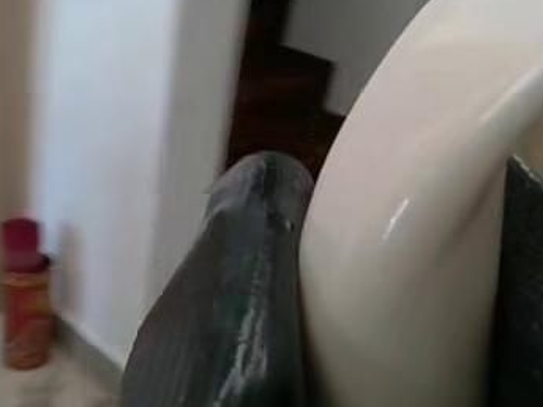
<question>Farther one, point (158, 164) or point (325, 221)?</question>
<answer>point (158, 164)</answer>
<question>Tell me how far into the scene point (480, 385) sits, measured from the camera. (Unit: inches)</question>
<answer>2.5</answer>
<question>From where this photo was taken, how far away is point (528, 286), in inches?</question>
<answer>2.3</answer>
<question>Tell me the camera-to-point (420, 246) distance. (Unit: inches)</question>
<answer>2.2</answer>
